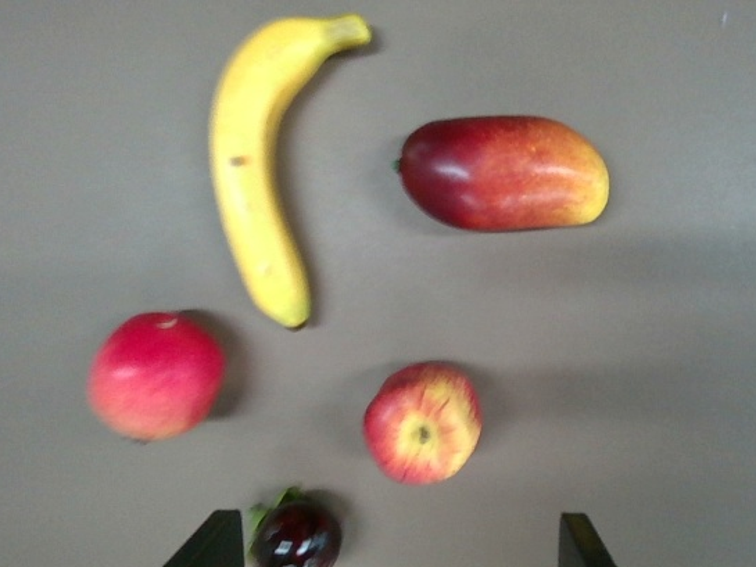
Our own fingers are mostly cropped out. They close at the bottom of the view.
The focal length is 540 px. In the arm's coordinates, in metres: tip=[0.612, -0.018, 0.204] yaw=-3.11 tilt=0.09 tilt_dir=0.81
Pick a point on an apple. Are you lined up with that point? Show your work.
Apple: pixel (422, 422)
Spot straight below the gripper: (433, 406)
Gap right in the image ≈ -0.006 m
Gap up in the image ≈ -0.009 m
Image right, in the arm's axes = (cos(yaw), sin(yaw)) = (cos(-3.11), sin(-3.11)) = (-1.000, -0.032)
Image up, in the arm's axes = (-sin(yaw), cos(yaw)) = (0.032, -1.000)
Move = gap right * image right + gap up * image up = -0.006 * (-1.000, -0.032) + (-0.009) * (0.032, -1.000) = (0.006, 0.009) m
New position = tip + move = (0.612, -0.018) + (0.006, 0.009) = (0.618, -0.009) m
Distance to move = sqrt(0.006^2 + 0.009^2) = 0.011 m
Lined up (within 0.02 m)? 0.011 < 0.02, so yes
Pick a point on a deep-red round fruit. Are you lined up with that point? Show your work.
Deep-red round fruit: pixel (156, 373)
Spot straight below the gripper: (433, 406)
Gap right in the image ≈ -0.162 m
Gap up in the image ≈ 0.021 m
Image right, in the arm's axes = (cos(yaw), sin(yaw)) = (cos(-3.11), sin(-3.11)) = (-1.000, -0.032)
Image up, in the arm's axes = (-sin(yaw), cos(yaw)) = (0.032, -1.000)
Move = gap right * image right + gap up * image up = -0.162 * (-1.000, -0.032) + 0.021 * (0.032, -1.000) = (0.163, -0.016) m
New position = tip + move = (0.612, -0.018) + (0.163, -0.016) = (0.775, -0.034) m
Distance to move = sqrt(0.163^2 + (-0.016)^2) = 0.164 m
Lined up (within 0.02 m)? 0.164 >= 0.02, so no
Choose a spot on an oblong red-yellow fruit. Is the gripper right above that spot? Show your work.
Oblong red-yellow fruit: pixel (505, 172)
Spot straight below the gripper: (433, 406)
Gap right in the image ≈ 0.041 m
Gap up in the image ≈ 0.131 m
Image right, in the arm's axes = (cos(yaw), sin(yaw)) = (cos(-3.11), sin(-3.11)) = (-1.000, -0.032)
Image up, in the arm's axes = (-sin(yaw), cos(yaw)) = (0.032, -1.000)
Move = gap right * image right + gap up * image up = 0.041 * (-1.000, -0.032) + 0.131 * (0.032, -1.000) = (-0.037, -0.132) m
New position = tip + move = (0.612, -0.018) + (-0.037, -0.132) = (0.575, -0.150) m
Distance to move = sqrt((-0.037)^2 + (-0.132)^2) = 0.137 m
Lined up (within 0.02 m)? 0.137 >= 0.02, so no
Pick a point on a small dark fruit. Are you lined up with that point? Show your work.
Small dark fruit: pixel (294, 541)
Spot straight below the gripper: (433, 406)
Gap right in the image ≈ -0.094 m
Gap up in the image ≈ -0.097 m
Image right, in the arm's axes = (cos(yaw), sin(yaw)) = (cos(-3.11), sin(-3.11)) = (-1.000, -0.032)
Image up, in the arm's axes = (-sin(yaw), cos(yaw)) = (0.032, -1.000)
Move = gap right * image right + gap up * image up = -0.094 * (-1.000, -0.032) + (-0.097) * (0.032, -1.000) = (0.091, 0.100) m
New position = tip + move = (0.612, -0.018) + (0.091, 0.100) = (0.703, 0.082) m
Distance to move = sqrt(0.091^2 + 0.100^2) = 0.135 m
Lined up (within 0.02 m)? 0.135 >= 0.02, so no
